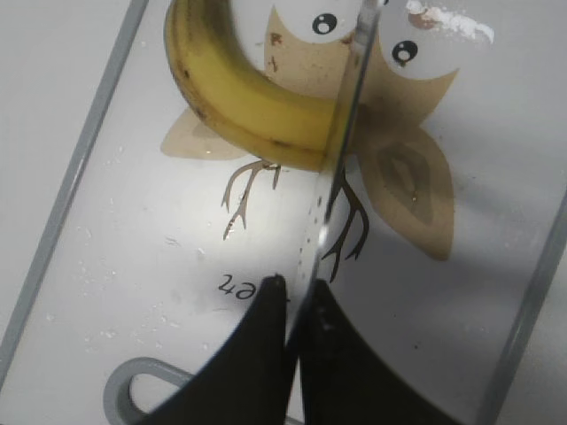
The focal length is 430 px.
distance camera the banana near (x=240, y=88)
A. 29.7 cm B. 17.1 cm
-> B
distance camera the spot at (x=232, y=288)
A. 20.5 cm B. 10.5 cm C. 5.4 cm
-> A
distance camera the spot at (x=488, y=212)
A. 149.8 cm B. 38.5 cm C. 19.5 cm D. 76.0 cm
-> C
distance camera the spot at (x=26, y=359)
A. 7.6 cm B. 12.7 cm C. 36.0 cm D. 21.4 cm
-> D
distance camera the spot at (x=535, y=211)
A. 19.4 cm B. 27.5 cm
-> A
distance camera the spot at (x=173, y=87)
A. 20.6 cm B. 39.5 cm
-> A
